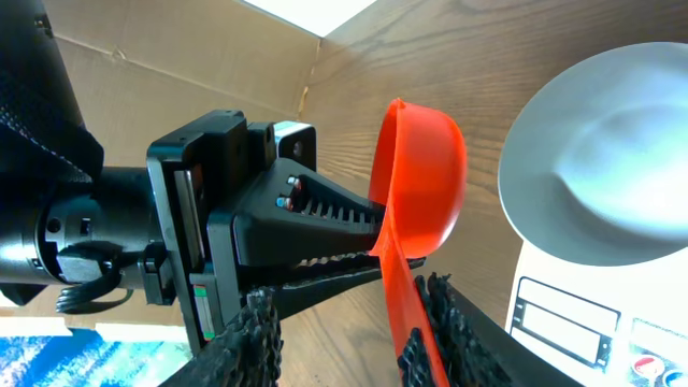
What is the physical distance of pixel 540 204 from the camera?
230 millimetres

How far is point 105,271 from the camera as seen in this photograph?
0.450ft

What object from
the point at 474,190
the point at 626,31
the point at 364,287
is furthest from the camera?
the point at 364,287

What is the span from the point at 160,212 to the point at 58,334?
3.144 feet

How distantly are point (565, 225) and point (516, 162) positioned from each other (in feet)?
0.16

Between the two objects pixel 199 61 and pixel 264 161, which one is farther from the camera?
pixel 199 61

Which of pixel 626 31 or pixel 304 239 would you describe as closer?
pixel 304 239

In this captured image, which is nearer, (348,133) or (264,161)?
(264,161)

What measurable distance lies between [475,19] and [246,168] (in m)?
0.38

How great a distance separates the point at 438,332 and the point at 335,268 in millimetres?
69

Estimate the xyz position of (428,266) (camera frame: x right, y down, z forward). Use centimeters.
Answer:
(9.8, 8.3, 38.8)

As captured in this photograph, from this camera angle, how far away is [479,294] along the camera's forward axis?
32.2cm

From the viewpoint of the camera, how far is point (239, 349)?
68 millimetres

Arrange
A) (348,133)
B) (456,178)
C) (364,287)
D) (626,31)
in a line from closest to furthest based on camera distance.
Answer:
(456,178), (626,31), (364,287), (348,133)

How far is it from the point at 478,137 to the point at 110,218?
33.7 cm

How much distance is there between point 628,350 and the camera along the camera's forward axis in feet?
0.67

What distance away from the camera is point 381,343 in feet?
1.40

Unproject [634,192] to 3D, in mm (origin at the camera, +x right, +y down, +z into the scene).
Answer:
(173, 1, 203)

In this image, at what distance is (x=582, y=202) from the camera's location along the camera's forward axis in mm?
225

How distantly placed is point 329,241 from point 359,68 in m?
0.59

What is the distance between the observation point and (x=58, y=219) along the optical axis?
0.14 m

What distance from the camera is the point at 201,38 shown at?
800 mm

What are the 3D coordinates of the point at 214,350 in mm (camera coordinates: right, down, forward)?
(-24, 30, 65)
